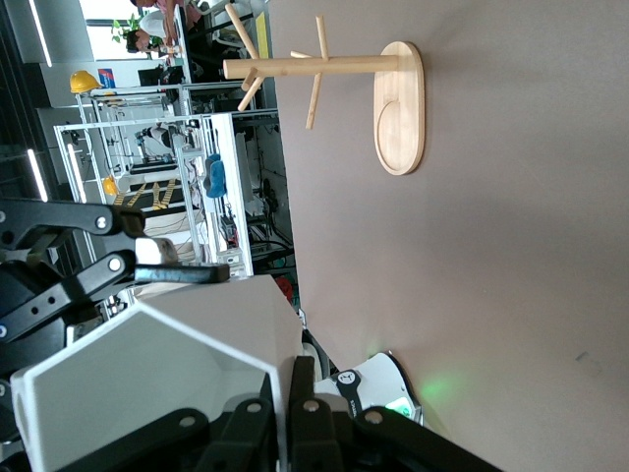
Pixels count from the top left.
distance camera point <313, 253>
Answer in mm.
1272
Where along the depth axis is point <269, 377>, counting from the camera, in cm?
13.0
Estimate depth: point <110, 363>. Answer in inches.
5.9
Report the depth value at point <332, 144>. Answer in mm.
961
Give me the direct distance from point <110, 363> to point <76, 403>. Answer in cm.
1.7
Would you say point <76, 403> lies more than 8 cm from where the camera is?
Yes
